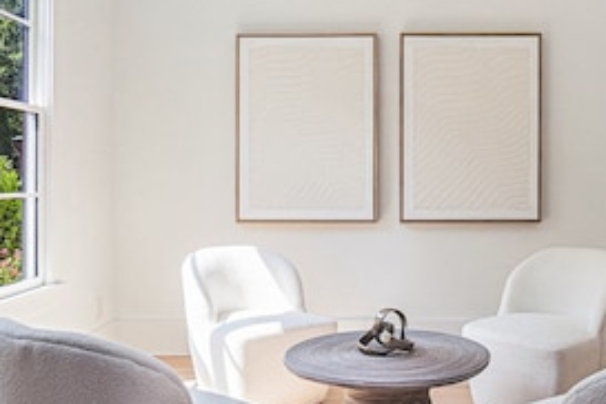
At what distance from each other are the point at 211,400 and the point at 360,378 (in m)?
0.52

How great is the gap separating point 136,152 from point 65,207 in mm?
793

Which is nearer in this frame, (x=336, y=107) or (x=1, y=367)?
(x=1, y=367)

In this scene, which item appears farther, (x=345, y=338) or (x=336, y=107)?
(x=336, y=107)

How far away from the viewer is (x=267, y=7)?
185 inches

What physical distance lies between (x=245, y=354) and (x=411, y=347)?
92 centimetres

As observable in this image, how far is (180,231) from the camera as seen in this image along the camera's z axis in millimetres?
4797

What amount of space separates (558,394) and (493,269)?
1.44 meters

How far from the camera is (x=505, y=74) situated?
443cm

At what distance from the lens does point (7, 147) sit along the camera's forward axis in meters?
3.70

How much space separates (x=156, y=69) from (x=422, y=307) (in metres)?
2.36

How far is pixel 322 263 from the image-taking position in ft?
15.4

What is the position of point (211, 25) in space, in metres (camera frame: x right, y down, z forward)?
(-0.58, -1.18, 4.75)

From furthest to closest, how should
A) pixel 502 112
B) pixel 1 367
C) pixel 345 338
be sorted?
pixel 502 112 → pixel 345 338 → pixel 1 367

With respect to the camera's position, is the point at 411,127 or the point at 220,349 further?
the point at 411,127

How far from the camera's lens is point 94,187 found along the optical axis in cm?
456

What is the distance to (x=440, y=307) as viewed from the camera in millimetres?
4589

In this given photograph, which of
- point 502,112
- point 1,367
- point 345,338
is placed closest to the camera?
point 1,367

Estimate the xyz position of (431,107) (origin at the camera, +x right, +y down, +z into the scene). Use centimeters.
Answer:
(85, -62, 450)

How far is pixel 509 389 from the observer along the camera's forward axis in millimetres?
3341

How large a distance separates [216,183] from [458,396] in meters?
2.08

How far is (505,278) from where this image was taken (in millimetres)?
4513

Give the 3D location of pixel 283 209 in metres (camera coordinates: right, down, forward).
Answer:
(-0.11, 0.05, 4.65)
